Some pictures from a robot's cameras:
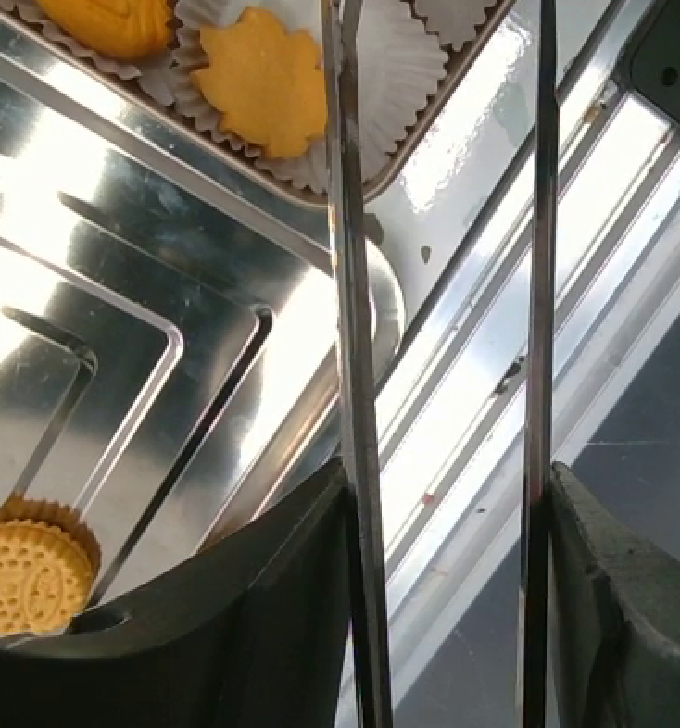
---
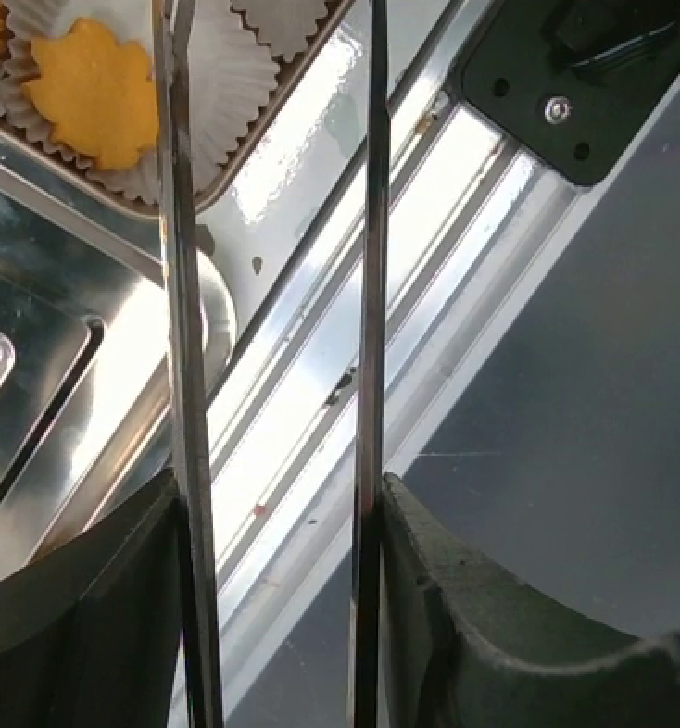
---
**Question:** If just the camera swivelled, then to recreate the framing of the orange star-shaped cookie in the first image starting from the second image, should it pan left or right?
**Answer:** left

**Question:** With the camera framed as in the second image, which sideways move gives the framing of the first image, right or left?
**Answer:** left

